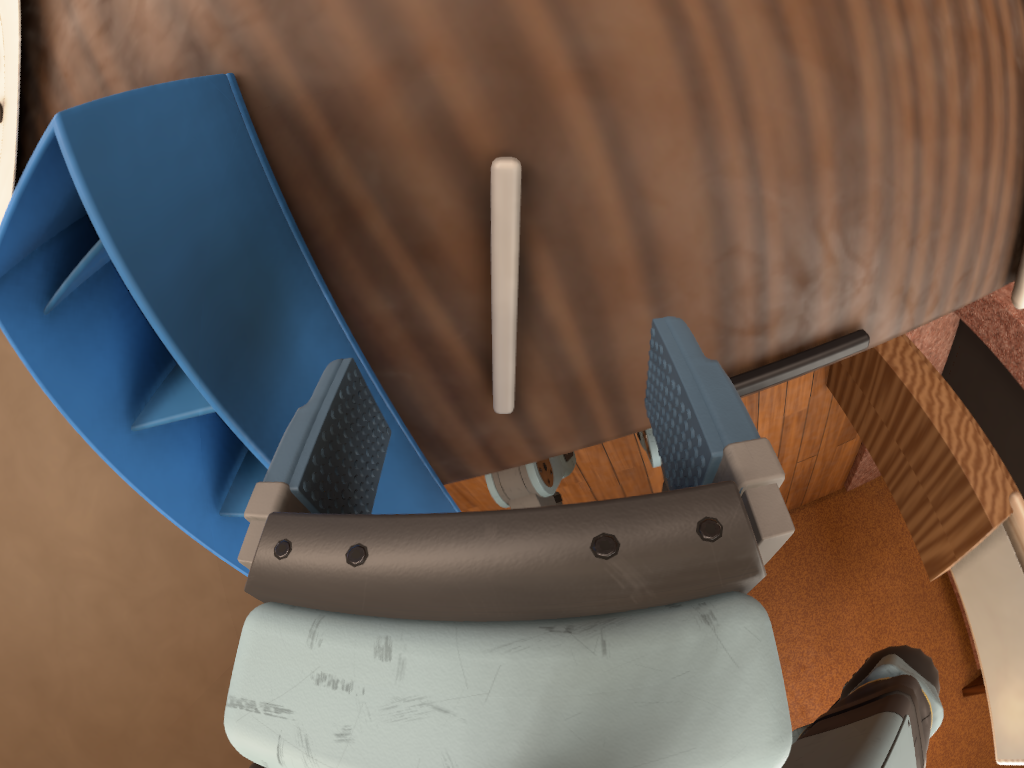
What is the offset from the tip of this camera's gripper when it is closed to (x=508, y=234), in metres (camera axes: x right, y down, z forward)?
(0.001, -0.061, 0.025)

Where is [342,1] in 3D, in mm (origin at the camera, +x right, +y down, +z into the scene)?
(-66, -149, 94)

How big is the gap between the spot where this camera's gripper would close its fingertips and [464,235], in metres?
0.08

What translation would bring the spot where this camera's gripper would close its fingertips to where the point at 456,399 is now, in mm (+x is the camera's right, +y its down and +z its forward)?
(-31, 10, 105)

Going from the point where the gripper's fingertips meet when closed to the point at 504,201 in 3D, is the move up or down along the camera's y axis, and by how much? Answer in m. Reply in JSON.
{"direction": "up", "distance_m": 0.071}

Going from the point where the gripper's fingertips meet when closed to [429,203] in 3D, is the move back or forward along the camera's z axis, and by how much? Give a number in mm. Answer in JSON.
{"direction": "forward", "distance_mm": 26}

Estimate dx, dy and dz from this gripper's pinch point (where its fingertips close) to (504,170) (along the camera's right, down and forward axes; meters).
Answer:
(-0.001, -0.081, 0.007)

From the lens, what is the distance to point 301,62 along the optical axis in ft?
0.36

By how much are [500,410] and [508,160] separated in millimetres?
134

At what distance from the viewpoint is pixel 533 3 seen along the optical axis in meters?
0.10

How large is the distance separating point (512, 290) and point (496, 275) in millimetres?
10

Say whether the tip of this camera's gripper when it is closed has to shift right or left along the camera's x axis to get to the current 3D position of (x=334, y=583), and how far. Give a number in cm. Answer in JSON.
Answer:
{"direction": "left", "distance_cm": 2.9}

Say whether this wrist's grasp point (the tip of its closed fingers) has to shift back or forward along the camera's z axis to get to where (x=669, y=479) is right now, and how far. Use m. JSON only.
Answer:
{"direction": "back", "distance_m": 0.023}

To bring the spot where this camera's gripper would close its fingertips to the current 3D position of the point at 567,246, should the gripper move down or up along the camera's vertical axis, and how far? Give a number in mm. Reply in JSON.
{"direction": "up", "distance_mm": 61}

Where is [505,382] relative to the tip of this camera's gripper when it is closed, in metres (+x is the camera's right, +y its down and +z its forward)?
(-0.001, 0.000, 0.080)

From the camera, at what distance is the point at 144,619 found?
1342 mm

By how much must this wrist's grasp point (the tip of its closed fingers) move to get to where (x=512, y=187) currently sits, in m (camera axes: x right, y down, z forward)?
(0.002, -0.076, 0.011)

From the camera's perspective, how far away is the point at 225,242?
11.4cm

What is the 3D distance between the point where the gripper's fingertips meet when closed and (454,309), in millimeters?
78
